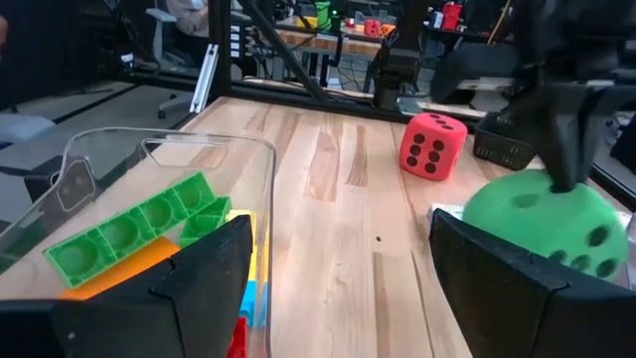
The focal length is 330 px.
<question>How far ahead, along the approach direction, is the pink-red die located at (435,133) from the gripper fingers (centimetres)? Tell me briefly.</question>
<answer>Approximately 35.7 cm.</answer>
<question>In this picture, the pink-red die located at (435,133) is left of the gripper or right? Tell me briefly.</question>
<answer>For the pink-red die located at (435,133), it's right.</answer>
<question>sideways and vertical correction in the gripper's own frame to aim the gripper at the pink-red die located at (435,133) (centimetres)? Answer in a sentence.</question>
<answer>It's 15.9 cm to the right and 5.0 cm down in the gripper's frame.</answer>
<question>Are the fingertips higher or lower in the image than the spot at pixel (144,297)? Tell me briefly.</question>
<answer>In the image, the fingertips appear higher than the spot at pixel (144,297).</answer>
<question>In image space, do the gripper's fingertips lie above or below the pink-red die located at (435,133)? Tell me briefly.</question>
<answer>The gripper's fingertips appear below the pink-red die located at (435,133) in the 2D image.</answer>
